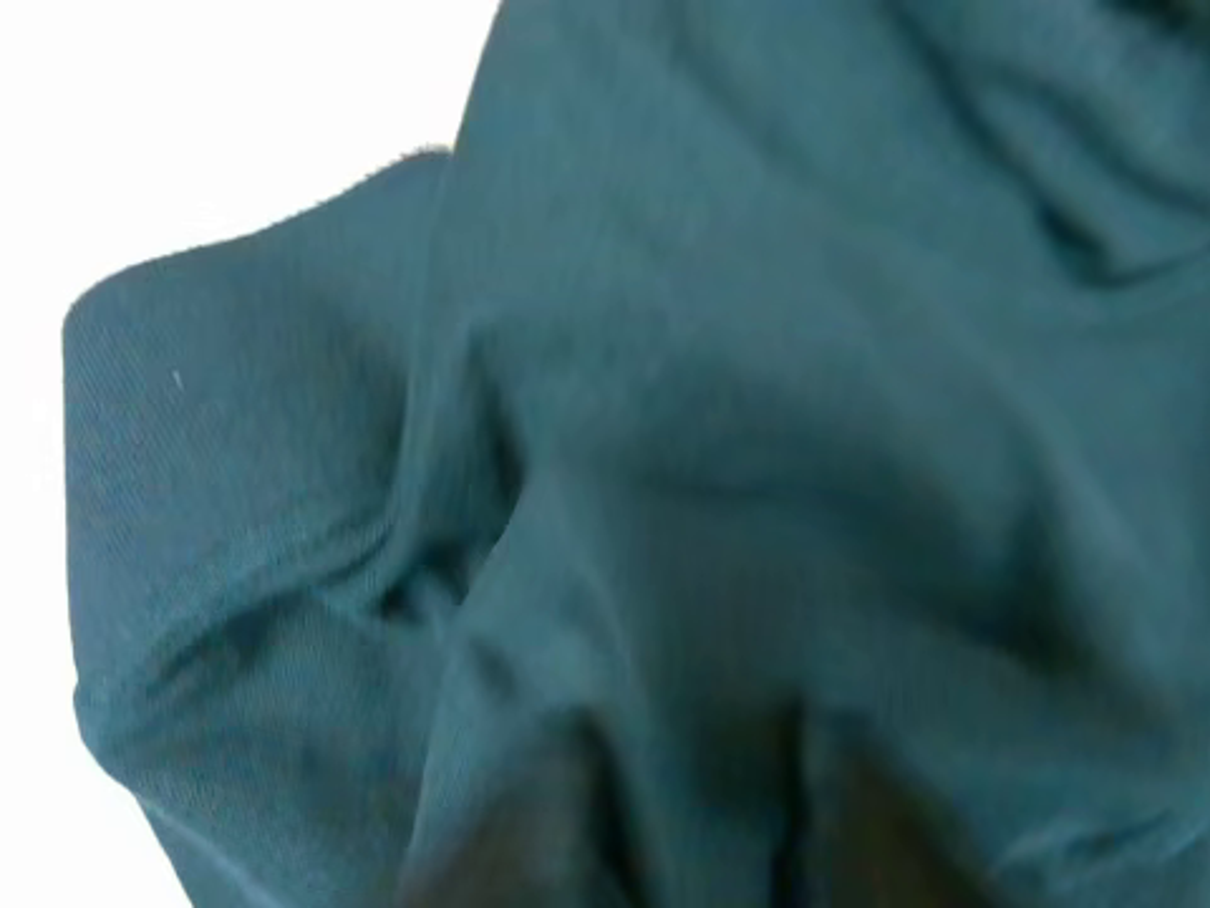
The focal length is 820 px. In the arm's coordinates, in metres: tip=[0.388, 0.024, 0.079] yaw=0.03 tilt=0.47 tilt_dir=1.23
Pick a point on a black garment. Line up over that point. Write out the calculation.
Black garment: pixel (797, 500)
Going straight down, the gripper lands at: (644, 615)
Error right in the picture ≈ 0.033 m
Error up in the picture ≈ 0.023 m
Picture right, in the arm's axes = (cos(yaw), sin(yaw)) = (cos(0.03), sin(0.03)) = (1.000, 0.030)
Picture up, in the arm's axes = (-sin(yaw), cos(yaw)) = (-0.030, 1.000)
Move = error right * picture right + error up * picture up = 0.033 * (1.000, 0.030) + 0.023 * (-0.030, 1.000) = (0.032, 0.024) m
Goal = tip + move = (0.388, 0.024) + (0.032, 0.024) = (0.420, 0.048) m
Distance to move = sqrt(0.032^2 + 0.024^2) = 0.040 m
Lined up before the move (within 0.02 m)? 0.040 >= 0.02, so no
